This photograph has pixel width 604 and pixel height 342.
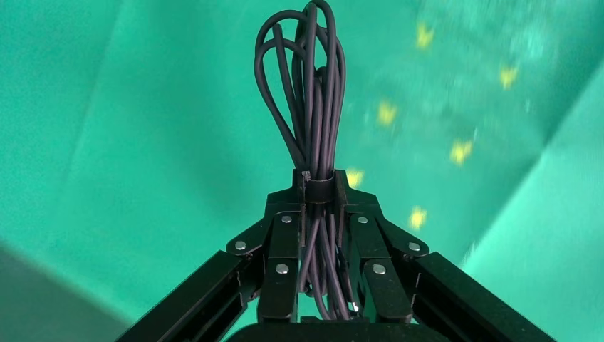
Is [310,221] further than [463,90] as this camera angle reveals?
No

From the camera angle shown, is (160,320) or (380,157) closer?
(160,320)

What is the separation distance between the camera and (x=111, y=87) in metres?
0.280

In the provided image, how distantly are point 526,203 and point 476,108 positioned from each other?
0.085m

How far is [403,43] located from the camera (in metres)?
0.231

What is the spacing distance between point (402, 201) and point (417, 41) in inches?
4.92

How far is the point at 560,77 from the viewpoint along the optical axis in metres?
0.217

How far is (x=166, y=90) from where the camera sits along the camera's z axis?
27.0 cm

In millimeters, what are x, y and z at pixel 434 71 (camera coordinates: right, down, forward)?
(99, -77, 231)

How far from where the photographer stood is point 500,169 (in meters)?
0.238

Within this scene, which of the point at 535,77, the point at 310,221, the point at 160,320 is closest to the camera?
the point at 160,320

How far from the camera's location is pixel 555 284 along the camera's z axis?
248 mm

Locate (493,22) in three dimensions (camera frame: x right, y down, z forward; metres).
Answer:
(0.135, -0.108, 0.217)

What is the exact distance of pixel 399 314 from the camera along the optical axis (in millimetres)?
77

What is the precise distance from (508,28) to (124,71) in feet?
1.018

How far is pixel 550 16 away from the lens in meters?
0.210

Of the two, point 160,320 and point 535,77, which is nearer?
point 160,320

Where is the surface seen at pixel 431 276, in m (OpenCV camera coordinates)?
(0.039, 0.031, 0.094)

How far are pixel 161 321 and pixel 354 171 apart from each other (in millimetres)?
203

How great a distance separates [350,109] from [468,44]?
9.6 cm

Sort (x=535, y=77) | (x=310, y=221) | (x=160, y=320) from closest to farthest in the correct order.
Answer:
(x=160, y=320), (x=310, y=221), (x=535, y=77)

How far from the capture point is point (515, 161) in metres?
0.234

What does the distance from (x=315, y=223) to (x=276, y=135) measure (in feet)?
0.421
